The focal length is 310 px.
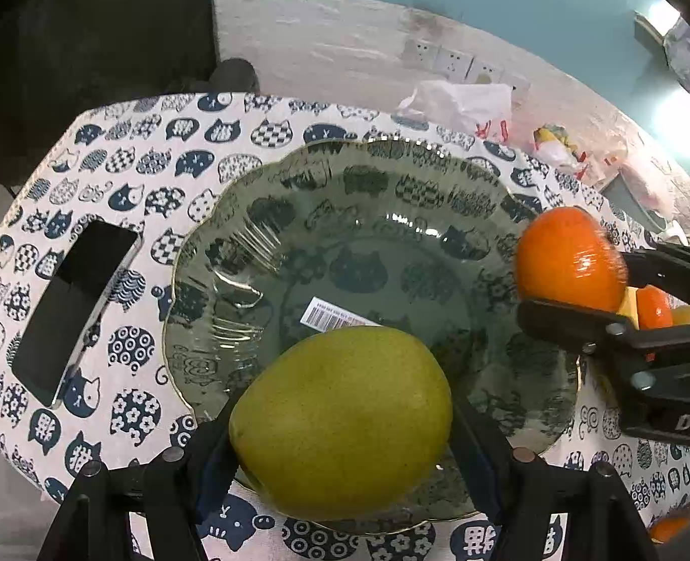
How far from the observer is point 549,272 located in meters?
0.11

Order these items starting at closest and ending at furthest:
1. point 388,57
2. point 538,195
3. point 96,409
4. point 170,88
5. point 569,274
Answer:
point 569,274 < point 96,409 < point 538,195 < point 170,88 < point 388,57

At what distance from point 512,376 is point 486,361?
22mm

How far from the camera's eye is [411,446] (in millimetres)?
72

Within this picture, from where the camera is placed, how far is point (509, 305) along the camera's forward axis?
0.20 metres

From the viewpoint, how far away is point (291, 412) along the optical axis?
70 millimetres

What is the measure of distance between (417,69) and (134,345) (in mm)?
823

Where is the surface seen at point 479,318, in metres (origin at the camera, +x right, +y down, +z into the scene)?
(0.095, 0.025, 0.202)

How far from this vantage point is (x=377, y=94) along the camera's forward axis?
0.74m

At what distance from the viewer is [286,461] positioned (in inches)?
2.60

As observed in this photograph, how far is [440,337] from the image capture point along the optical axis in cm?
19.8

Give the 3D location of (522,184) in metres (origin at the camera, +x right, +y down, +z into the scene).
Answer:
(0.172, -0.097, 0.255)

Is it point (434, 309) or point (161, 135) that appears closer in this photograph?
point (434, 309)

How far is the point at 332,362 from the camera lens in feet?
0.26

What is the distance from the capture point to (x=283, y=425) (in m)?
0.07

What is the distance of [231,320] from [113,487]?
0.488ft

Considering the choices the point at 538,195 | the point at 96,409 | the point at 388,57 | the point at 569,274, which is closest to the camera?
the point at 569,274

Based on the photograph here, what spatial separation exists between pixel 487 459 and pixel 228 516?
14.1cm

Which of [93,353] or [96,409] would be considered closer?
[96,409]

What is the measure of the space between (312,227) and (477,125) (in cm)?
57.6

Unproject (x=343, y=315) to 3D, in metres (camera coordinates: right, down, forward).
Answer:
(-0.001, 0.023, 0.203)

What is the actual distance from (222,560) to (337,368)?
0.473 ft

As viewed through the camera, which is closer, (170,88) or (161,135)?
(161,135)
